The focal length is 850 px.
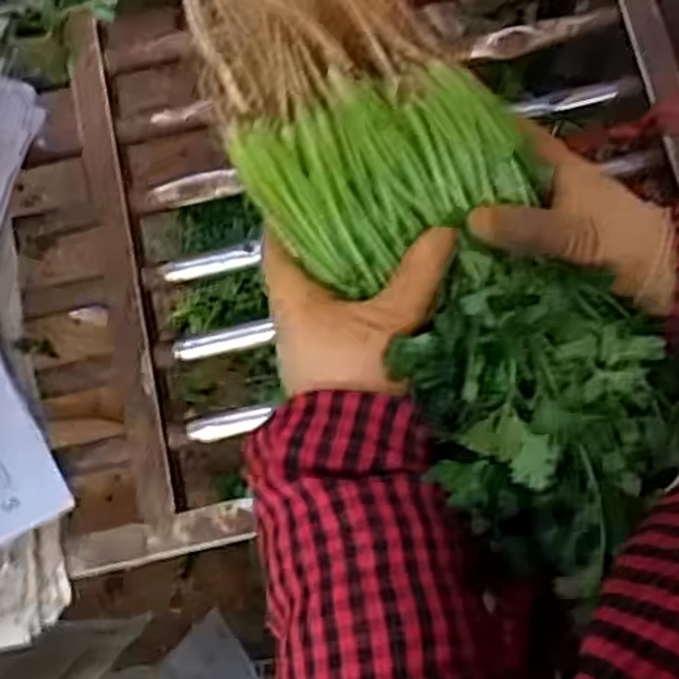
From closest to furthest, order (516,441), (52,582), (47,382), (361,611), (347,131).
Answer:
(361,611) → (516,441) → (347,131) → (52,582) → (47,382)

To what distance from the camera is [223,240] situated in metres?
0.766

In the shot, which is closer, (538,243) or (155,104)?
(538,243)

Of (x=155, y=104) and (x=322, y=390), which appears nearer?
(x=322, y=390)

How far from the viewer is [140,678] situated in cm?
74.0

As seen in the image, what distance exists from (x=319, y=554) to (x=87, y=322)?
339mm

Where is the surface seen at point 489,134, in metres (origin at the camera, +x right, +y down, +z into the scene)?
(0.081, -0.111, 0.456)

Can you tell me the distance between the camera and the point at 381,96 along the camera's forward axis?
1.450ft

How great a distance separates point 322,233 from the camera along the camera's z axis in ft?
1.494

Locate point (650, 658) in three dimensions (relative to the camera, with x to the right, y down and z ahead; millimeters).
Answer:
(92, 94, 248)

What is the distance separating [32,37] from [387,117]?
377 mm

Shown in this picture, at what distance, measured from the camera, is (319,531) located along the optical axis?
37.2 centimetres

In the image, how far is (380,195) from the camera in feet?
1.445

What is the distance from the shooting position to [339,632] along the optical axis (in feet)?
1.142

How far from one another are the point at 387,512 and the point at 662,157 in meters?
0.393

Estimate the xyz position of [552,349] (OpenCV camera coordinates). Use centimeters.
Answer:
(10.8, 0.5, 42.5)

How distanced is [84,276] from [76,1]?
0.732ft

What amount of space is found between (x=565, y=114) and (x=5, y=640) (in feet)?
1.756

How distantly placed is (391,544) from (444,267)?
5.58 inches

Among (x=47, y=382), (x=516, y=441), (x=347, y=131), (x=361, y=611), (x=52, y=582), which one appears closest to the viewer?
(x=361, y=611)

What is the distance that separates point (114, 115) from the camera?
0.669 m

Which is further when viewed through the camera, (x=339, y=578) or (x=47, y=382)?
(x=47, y=382)

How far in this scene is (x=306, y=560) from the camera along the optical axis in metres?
0.371
